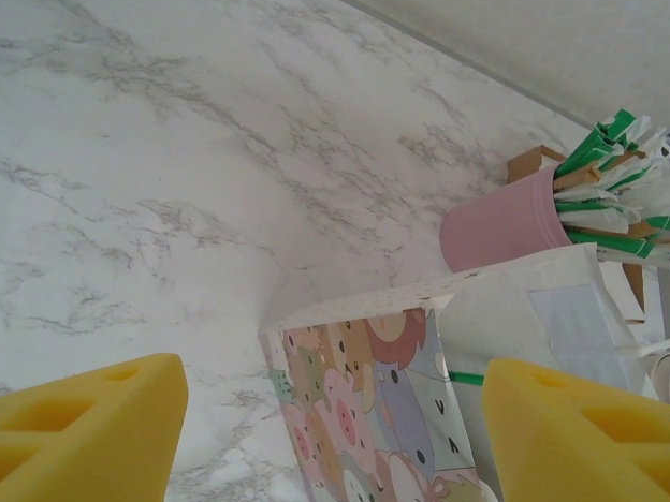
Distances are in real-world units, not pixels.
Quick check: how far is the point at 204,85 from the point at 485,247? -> 13.6 in.
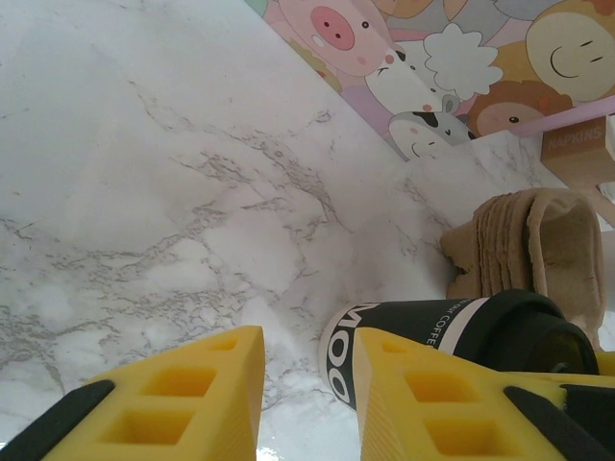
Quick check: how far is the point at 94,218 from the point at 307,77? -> 6.0 in.
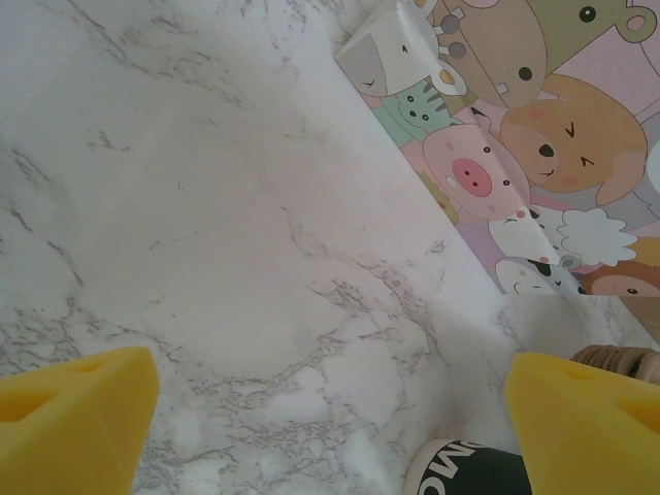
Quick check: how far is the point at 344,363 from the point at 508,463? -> 4.0 in.
